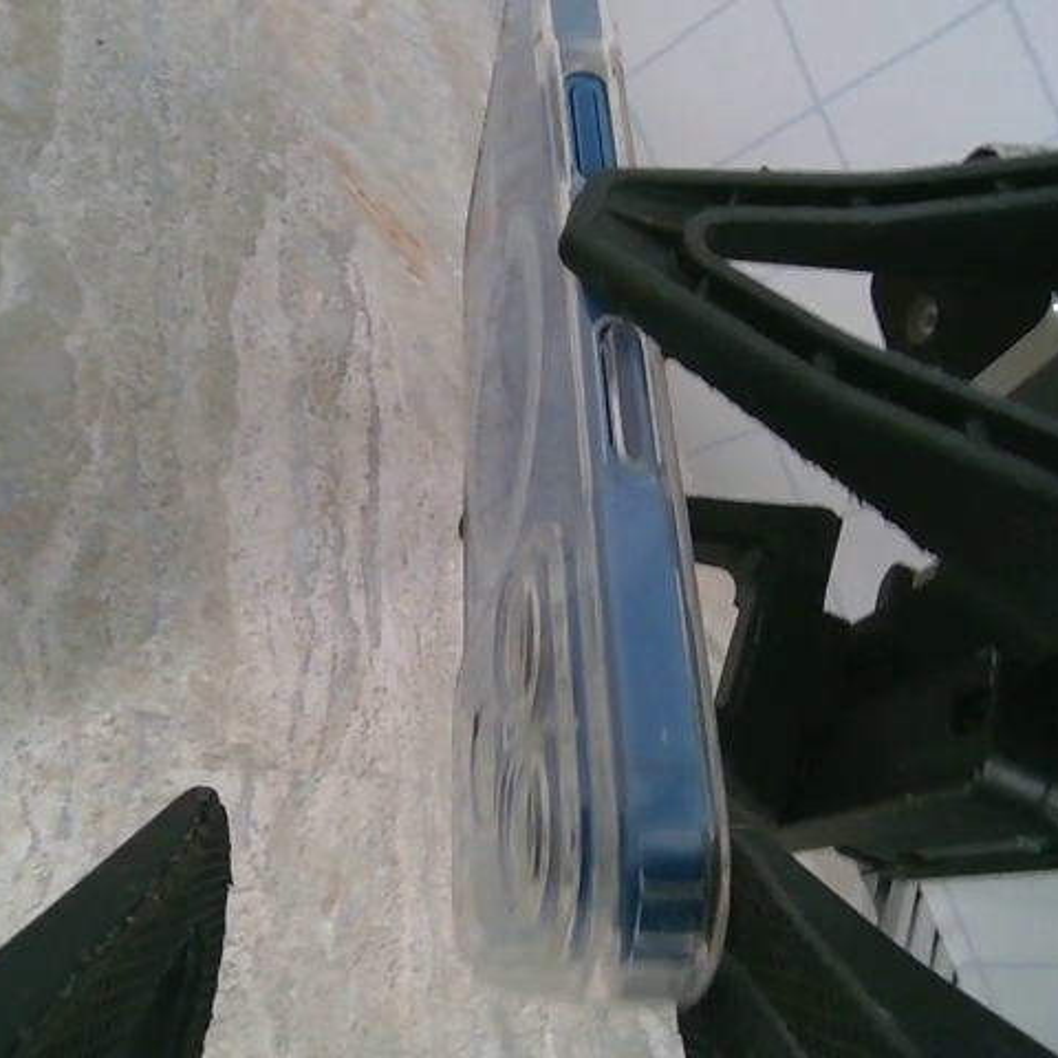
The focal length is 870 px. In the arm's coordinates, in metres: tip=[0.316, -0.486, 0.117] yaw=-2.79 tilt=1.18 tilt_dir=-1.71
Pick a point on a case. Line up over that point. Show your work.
Case: pixel (589, 783)
Where the gripper would land: (13, 889)
Gap right in the image ≈ -0.008 m, ignoring height (the point only appears right of the landing spot because of the viewpoint)
Gap up in the image ≈ 0.001 m
Image right, in the arm's axes = (cos(yaw), sin(yaw)) = (cos(-2.79), sin(-2.79)) = (-0.939, -0.344)
Image up, in the arm's axes = (-sin(yaw), cos(yaw)) = (0.344, -0.939)
Move = gap right × image right + gap up × image up = -0.008 × (-0.939, -0.344) + 0.001 × (0.344, -0.939) = (0.008, 0.002) m
New position = tip + move = (0.316, -0.486) + (0.008, 0.002) = (0.324, -0.484) m
Distance to move = √(0.008² + 0.002²) = 0.008 m
Lined up before moving (within 0.02 m)? 0.008 < 0.02, so yes
